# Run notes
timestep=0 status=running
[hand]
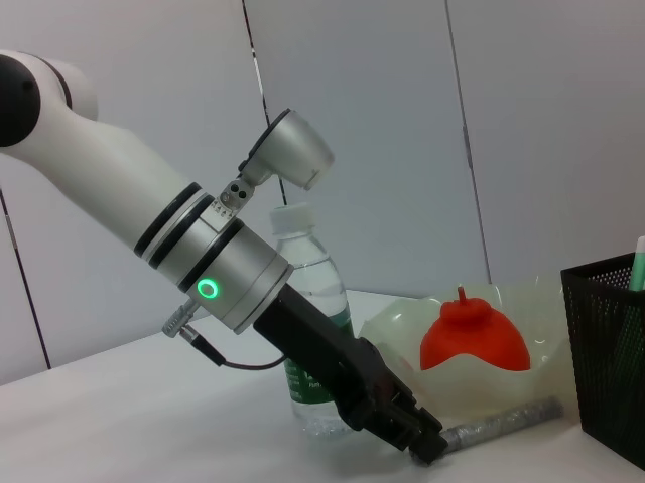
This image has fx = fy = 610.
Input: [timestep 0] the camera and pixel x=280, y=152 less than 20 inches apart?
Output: Yes.
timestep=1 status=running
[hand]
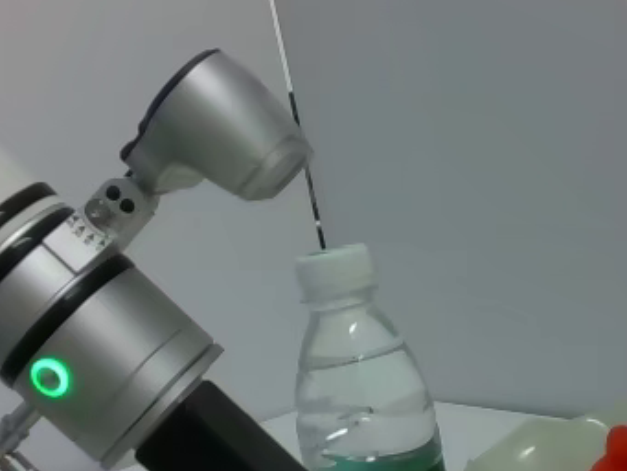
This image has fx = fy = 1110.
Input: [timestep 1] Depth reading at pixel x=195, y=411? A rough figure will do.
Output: Looks like 14 inches.
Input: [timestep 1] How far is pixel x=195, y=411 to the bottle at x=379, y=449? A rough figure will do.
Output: Approximately 4 inches.
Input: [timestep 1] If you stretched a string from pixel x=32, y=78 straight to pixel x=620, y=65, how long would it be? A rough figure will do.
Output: Around 18 inches, point to point.
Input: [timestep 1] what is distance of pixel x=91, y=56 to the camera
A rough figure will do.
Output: 37 inches.
